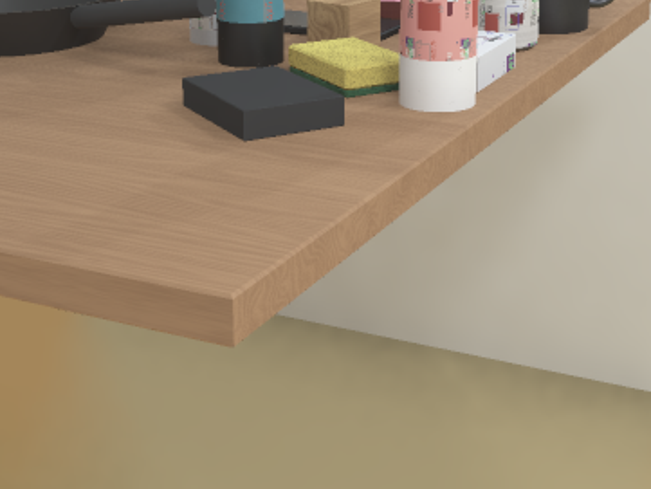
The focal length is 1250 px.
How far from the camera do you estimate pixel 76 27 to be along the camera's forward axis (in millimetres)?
1144

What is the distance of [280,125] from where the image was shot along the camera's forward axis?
894 millimetres

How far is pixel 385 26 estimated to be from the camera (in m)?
1.222

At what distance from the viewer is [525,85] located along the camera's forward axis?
103.4 centimetres

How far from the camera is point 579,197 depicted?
187.4cm

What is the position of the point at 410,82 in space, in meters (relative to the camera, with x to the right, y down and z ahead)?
(0.065, -0.125, 0.956)

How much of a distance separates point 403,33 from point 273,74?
0.351 feet

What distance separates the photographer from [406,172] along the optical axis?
82.2cm

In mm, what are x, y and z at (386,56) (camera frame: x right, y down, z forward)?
(51, -155, 1022)

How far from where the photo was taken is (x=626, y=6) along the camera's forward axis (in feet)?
4.448

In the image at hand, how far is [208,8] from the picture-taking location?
3.390 feet
